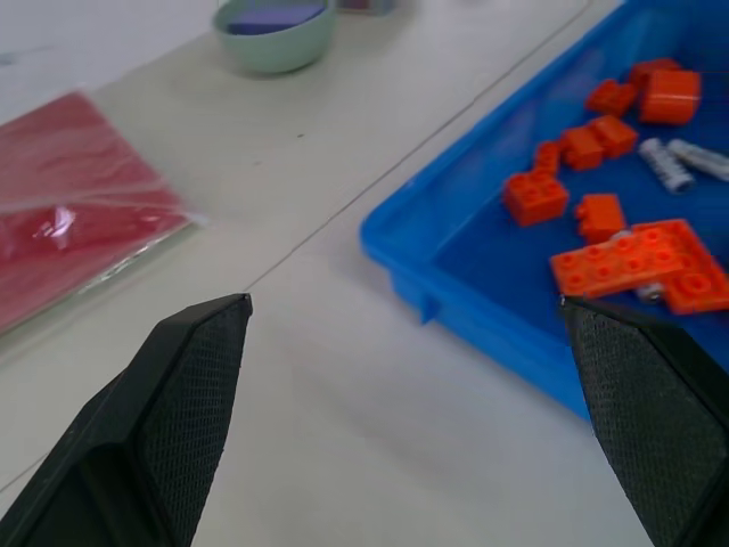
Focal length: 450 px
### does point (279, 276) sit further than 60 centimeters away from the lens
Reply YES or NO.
NO

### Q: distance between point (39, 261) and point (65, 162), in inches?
4.7

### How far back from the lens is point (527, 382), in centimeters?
23.2

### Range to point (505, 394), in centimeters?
23.1

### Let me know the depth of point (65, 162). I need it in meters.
0.383

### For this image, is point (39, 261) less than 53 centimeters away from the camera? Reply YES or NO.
YES

